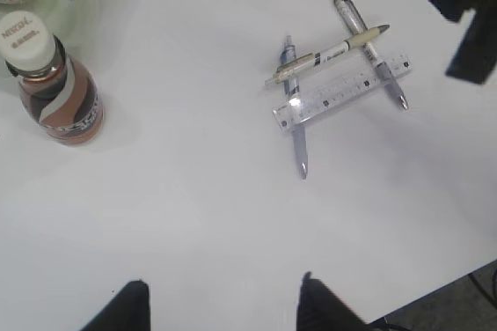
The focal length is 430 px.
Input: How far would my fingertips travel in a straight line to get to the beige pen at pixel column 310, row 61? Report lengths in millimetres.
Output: 367
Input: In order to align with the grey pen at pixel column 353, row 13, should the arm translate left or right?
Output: right
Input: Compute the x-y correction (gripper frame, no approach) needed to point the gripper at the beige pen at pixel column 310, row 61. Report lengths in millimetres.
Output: right: 88, up: 43
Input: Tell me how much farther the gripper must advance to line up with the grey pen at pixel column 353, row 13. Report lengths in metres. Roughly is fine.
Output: 0.40
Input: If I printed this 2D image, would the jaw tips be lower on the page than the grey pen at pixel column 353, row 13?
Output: yes
